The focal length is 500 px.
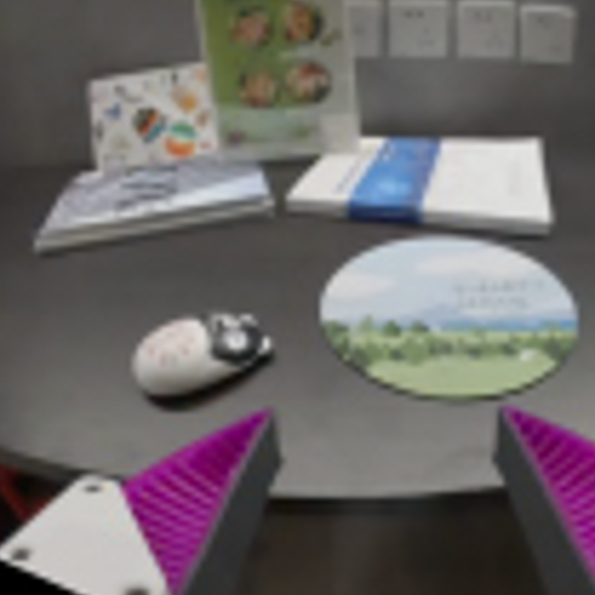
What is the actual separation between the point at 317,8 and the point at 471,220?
350 mm

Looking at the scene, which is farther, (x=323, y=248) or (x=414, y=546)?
(x=414, y=546)

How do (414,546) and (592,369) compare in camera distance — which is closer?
(592,369)

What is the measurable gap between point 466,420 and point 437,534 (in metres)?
1.027

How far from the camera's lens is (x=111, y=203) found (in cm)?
61.9

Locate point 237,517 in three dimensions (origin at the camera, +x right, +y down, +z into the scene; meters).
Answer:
(-0.016, 0.055, 0.115)

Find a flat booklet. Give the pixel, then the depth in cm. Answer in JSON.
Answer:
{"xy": [157, 140], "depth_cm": 74.2}

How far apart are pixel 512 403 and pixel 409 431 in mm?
75

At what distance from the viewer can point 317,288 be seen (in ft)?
1.491

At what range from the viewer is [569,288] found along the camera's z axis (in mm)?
409

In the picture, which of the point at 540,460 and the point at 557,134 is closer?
the point at 540,460

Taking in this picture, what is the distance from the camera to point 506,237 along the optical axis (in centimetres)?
49.8

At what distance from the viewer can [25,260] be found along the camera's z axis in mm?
546

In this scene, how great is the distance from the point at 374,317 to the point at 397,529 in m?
0.996

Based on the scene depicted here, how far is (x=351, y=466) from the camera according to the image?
11.49 inches

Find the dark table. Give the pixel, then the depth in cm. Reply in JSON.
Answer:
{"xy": [25, 271], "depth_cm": 52.5}

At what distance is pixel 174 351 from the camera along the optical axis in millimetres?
344

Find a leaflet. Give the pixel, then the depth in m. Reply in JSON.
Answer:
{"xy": [271, 14], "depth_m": 0.596}

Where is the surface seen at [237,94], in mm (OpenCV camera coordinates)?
(-92, -283, 669)

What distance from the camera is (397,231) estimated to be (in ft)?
1.735
